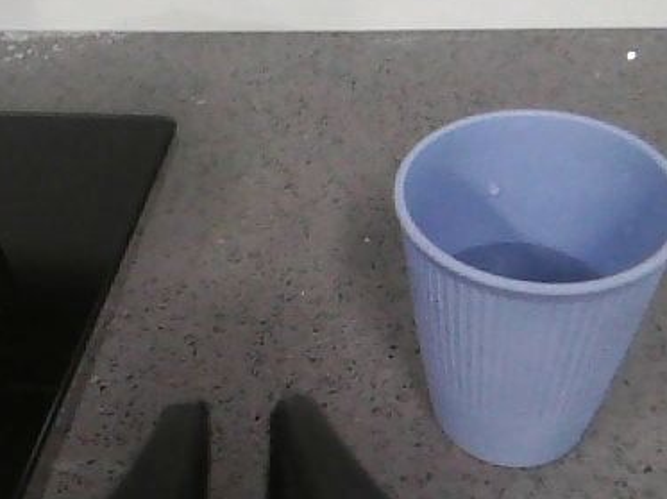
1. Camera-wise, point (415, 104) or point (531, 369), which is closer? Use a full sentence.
In this photo, of point (415, 104) and point (531, 369), the one closer to the camera is point (531, 369).
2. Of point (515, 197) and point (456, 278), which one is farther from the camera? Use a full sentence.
In terms of distance to the camera, between point (456, 278) and point (515, 197) the larger belongs to point (515, 197).
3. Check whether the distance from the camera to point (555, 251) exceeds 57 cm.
no
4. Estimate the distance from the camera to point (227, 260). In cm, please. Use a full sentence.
Seen from the camera, point (227, 260) lies at a depth of 40.5 cm.
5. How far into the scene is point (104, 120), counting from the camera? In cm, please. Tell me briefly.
From the lens, point (104, 120) is about 47.4 cm away.
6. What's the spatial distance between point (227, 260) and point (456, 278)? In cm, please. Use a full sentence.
Measured point to point, point (227, 260) and point (456, 278) are 17.8 cm apart.
